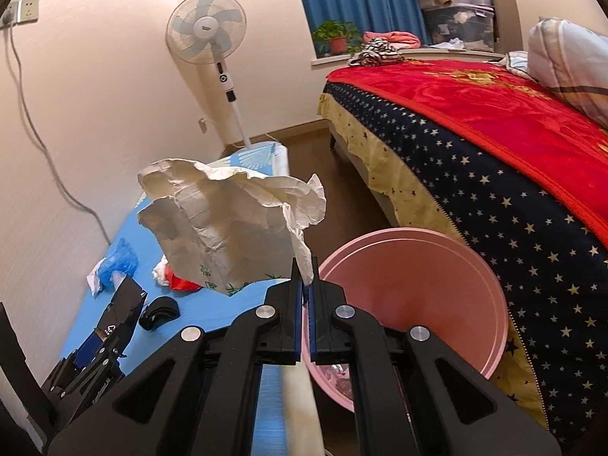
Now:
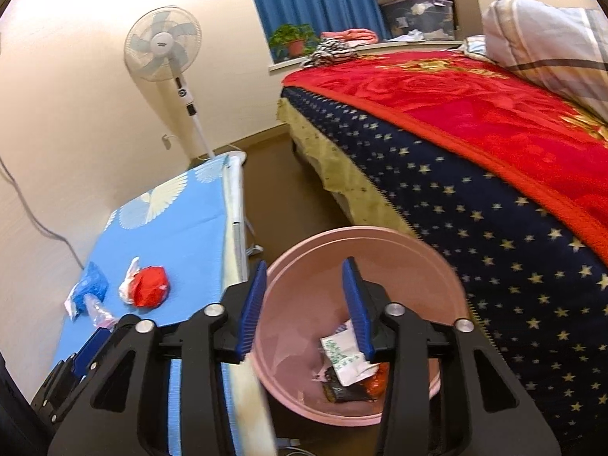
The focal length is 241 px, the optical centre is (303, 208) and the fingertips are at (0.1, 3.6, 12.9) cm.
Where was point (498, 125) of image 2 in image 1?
[549, 147]
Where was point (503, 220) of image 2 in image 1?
[552, 235]
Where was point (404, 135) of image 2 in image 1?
[466, 145]
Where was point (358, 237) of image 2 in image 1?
[409, 239]
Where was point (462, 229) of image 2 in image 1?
[512, 240]
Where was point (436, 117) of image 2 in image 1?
[495, 132]
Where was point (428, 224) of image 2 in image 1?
[479, 233]
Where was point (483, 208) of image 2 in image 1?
[536, 222]
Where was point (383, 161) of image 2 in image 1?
[440, 167]
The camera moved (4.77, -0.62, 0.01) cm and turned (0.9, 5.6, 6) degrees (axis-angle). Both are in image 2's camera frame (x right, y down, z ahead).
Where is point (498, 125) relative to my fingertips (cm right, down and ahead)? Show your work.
In image 1: (549, 147)
Lens distortion: too large to triangulate
Estimated depth: about 18.7 cm
Right of the camera: about 21.3 cm
Down from the camera: about -9.1 cm
Offset = (right, down, depth) - fingertips = (21.3, -9.1, 18.7) - (0.1, 3.6, 12.9) = (21.2, -12.7, 5.8) cm
Is that point where the fingertips would close? no
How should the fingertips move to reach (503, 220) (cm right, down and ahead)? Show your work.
In image 1: (552, 235)
Lens distortion: too large to triangulate
Estimated depth: about 14.2 cm
Right of the camera: about 15.9 cm
Down from the camera: about 1.0 cm
Offset = (right, down, depth) - fingertips = (15.9, 1.0, 14.2) - (0.1, 3.6, 12.9) = (15.8, -2.6, 1.3) cm
Is that point where the fingertips would close? no
